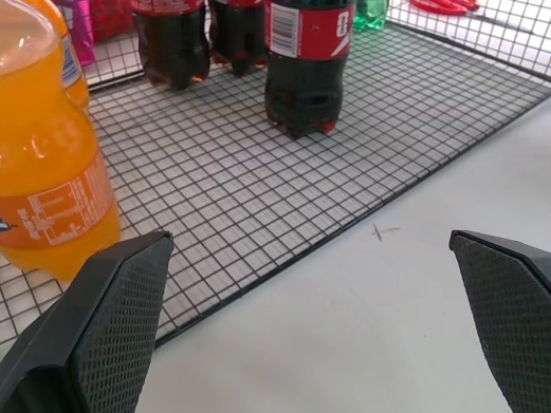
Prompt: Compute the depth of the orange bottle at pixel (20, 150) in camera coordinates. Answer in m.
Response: 0.168

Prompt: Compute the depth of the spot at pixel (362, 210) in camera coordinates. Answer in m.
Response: 0.263

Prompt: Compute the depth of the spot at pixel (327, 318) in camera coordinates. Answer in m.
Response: 0.207

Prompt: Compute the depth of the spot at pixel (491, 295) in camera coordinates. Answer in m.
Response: 0.087

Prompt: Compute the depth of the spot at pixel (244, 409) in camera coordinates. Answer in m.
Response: 0.174

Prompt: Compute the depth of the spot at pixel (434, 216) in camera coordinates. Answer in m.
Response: 0.261

